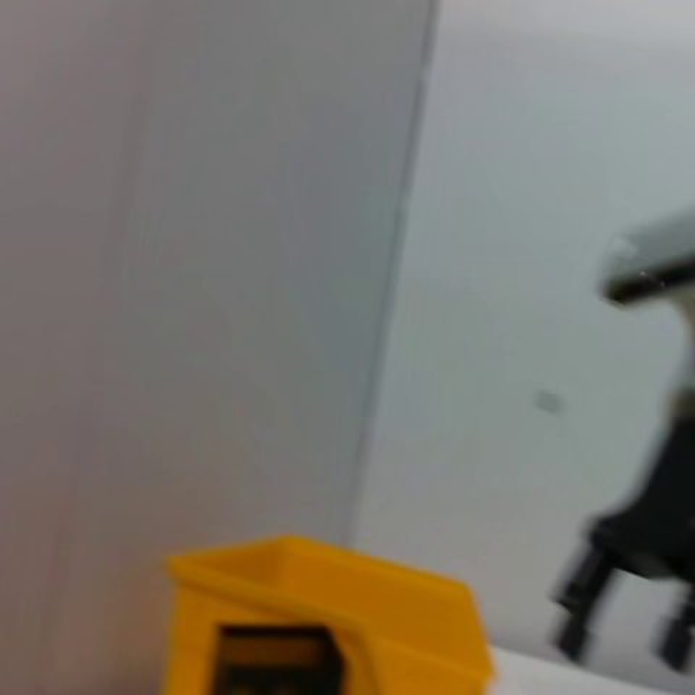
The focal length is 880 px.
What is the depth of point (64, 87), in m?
0.554
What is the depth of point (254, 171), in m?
0.739
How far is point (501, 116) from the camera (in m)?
0.964
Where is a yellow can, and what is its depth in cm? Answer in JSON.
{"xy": [326, 616], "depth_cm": 57.7}
